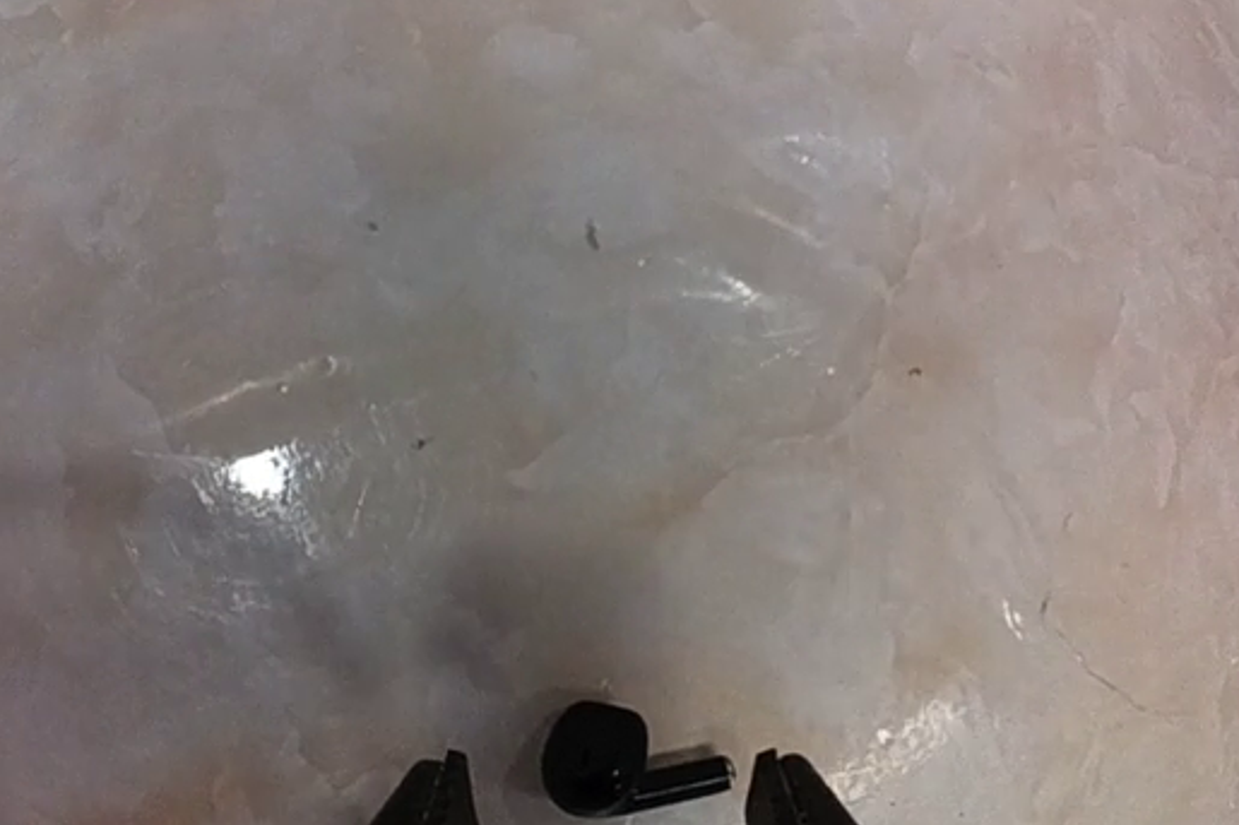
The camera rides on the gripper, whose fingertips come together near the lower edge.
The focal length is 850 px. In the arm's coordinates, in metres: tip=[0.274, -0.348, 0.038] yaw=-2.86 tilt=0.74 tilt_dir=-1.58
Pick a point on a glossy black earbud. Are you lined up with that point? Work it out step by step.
Glossy black earbud: at (600, 775)
Spot straight below the gripper: (565, 755)
Error right in the picture: about 0.004 m
Error up in the picture: about -0.003 m
Picture right, in the arm's axes = (cos(yaw), sin(yaw)) = (cos(-2.86), sin(-2.86)) = (-0.961, -0.278)
Picture up, in the arm's axes = (-sin(yaw), cos(yaw)) = (0.278, -0.961)
Move = error right * picture right + error up * picture up = 0.004 * (-0.961, -0.278) + (-0.003) * (0.278, -0.961) = (-0.005, 0.002) m
New position = tip + move = (0.274, -0.348) + (-0.005, 0.002) = (0.269, -0.346) m
Distance to move = sqrt((-0.005)^2 + 0.002^2) = 0.005 m
Lined up (within 0.02 m)? 0.005 < 0.02, so yes
